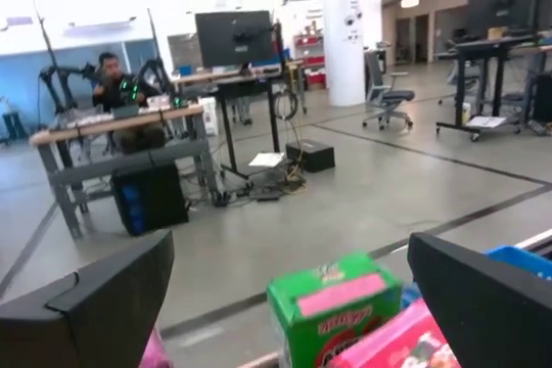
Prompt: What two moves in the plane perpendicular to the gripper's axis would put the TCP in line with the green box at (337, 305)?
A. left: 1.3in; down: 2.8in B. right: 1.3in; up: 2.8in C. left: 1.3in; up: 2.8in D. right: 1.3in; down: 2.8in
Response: D

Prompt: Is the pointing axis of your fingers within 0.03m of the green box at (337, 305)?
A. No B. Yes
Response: A

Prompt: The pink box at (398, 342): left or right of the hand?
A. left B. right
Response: B

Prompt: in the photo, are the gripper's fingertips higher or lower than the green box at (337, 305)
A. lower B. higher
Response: B

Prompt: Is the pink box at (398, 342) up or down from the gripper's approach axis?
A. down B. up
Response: A

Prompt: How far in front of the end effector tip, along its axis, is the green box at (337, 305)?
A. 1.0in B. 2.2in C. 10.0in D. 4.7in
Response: B

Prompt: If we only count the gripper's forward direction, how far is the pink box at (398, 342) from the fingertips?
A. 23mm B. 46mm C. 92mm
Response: A

